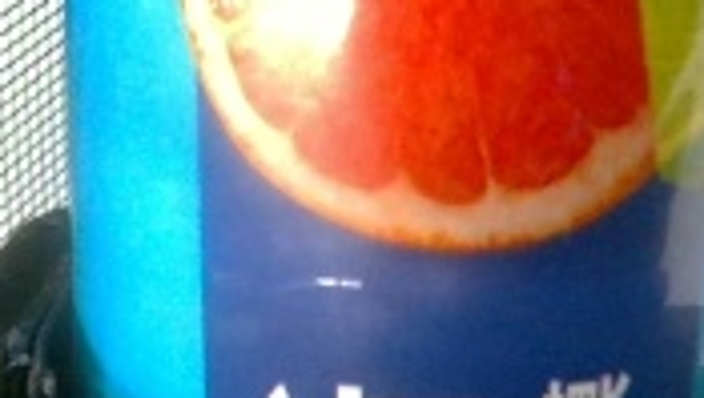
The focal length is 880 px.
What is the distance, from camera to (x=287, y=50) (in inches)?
1.72

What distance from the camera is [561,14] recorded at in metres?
0.043

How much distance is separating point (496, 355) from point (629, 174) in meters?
0.012

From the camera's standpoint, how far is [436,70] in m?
0.043

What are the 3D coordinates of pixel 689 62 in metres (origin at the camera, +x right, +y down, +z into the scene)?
(0.017, -0.007, 0.047)

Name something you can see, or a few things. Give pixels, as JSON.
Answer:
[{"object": "tube", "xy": [424, 243]}]

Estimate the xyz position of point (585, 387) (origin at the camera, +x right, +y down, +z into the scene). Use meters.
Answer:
(0.013, 0.010, 0.049)

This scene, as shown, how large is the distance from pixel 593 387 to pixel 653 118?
15 millimetres

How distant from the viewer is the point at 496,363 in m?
0.047

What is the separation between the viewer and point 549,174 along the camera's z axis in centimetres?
4.5

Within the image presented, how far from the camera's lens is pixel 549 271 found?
0.152 ft

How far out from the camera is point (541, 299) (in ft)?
0.153

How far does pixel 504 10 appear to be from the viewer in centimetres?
4.3
